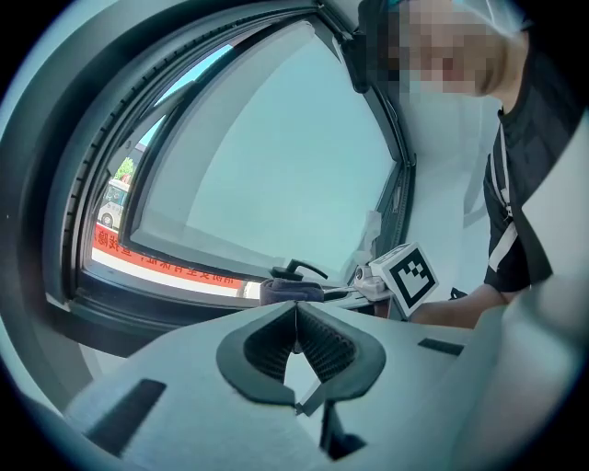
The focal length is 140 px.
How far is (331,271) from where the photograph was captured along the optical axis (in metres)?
0.59

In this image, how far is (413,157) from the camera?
560mm

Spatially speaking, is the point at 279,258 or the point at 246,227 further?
the point at 279,258

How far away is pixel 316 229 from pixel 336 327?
39.8 cm

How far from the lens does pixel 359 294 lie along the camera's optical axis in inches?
6.56

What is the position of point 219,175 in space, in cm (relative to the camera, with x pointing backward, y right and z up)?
(-25.3, -15.2, 11.9)

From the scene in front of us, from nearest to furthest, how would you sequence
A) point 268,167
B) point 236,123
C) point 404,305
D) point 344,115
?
point 404,305
point 236,123
point 268,167
point 344,115

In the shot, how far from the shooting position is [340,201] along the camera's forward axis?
48.7cm

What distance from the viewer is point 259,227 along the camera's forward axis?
13.50 inches

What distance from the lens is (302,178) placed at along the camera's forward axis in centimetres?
36.8

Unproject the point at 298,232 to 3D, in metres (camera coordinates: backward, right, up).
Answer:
(-0.420, 0.014, 0.003)

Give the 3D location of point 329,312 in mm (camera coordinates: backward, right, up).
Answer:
(-85, 24, -53)

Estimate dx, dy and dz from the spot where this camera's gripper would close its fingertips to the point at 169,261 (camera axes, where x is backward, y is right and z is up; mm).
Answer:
(-96, -239, 0)

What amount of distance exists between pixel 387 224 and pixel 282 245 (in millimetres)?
551

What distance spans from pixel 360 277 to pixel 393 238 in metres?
0.53

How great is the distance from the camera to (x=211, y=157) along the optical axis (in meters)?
0.23

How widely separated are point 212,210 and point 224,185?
0.06 metres

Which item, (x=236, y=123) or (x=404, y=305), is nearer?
(x=404, y=305)

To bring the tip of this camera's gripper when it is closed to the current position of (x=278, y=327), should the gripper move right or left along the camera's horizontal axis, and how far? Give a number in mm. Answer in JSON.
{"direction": "left", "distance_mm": 18}

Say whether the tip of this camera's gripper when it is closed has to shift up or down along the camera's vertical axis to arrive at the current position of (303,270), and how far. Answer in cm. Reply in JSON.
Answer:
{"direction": "down", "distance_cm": 8.1}

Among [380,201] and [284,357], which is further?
[380,201]

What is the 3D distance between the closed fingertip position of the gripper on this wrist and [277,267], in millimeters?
288

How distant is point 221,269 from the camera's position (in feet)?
0.88

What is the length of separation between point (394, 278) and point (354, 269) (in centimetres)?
55.8

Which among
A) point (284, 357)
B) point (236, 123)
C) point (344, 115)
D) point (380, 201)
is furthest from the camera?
point (380, 201)

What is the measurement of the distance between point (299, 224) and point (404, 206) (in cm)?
55.9

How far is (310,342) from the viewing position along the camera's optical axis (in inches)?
3.32
